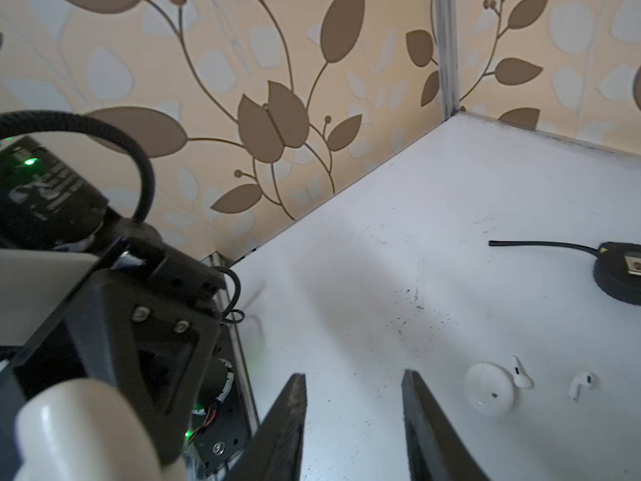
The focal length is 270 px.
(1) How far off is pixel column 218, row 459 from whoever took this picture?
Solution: 36.1 centimeters
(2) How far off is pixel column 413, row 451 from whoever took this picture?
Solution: 8.1 centimeters
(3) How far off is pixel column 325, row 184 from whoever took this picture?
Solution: 70.9 centimeters
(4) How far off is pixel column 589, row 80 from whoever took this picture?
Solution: 41.8 centimeters
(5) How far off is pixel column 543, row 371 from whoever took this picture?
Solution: 27.6 centimeters
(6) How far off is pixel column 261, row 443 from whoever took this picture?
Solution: 6.6 centimeters
